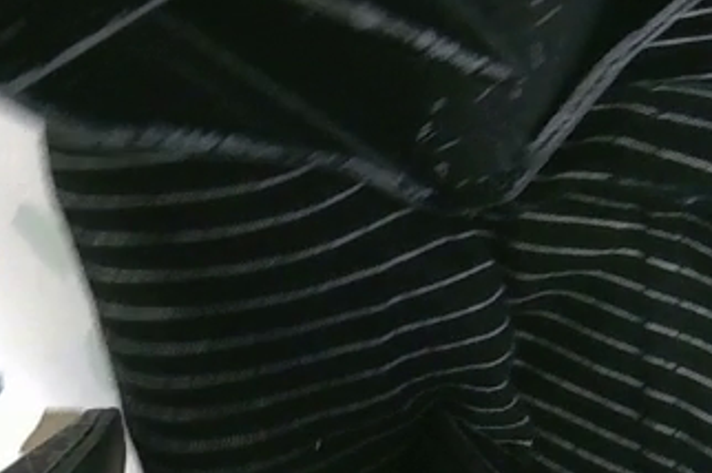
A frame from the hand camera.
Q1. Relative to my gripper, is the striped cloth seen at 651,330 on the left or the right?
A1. Right.

